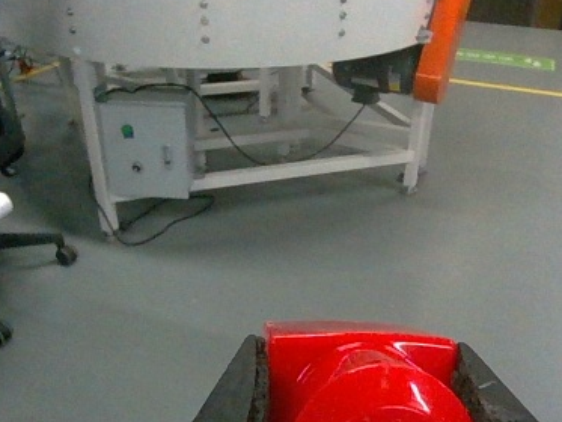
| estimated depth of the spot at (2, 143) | 156 cm |
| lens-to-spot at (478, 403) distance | 8 cm |
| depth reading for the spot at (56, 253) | 190 cm |
